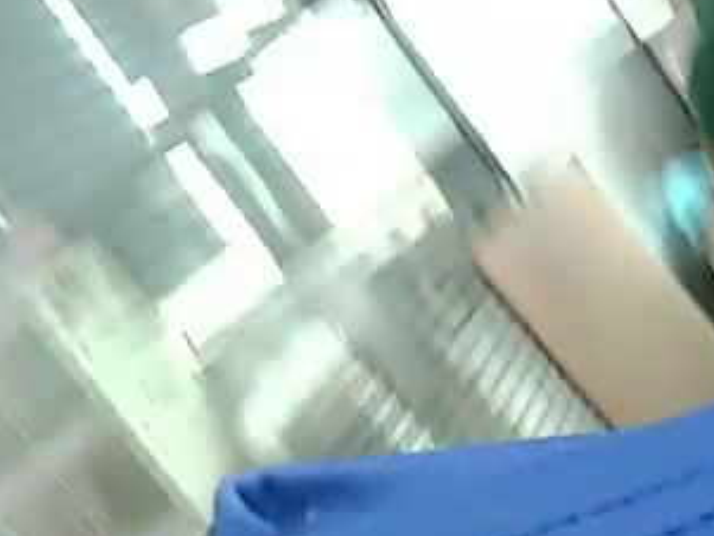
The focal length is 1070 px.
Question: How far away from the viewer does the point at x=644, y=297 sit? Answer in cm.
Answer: approximately 130.3 cm

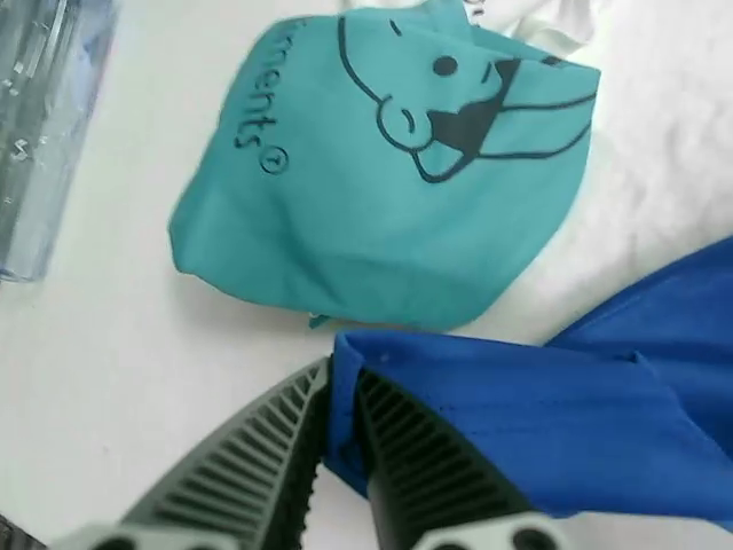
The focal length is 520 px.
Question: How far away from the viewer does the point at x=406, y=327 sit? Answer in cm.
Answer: approximately 24.6 cm

